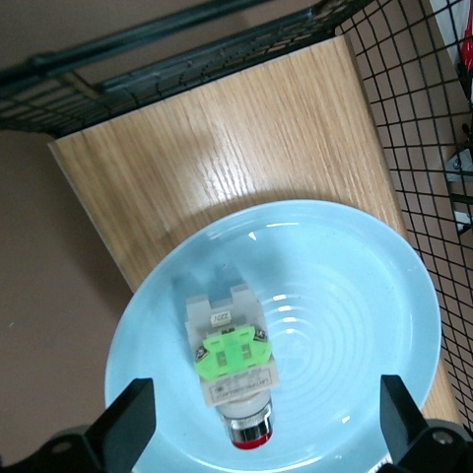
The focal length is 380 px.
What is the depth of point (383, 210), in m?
0.22
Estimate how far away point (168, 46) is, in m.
0.31
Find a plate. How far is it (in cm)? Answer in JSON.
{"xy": [344, 290], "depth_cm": 22.3}
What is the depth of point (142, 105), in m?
0.18
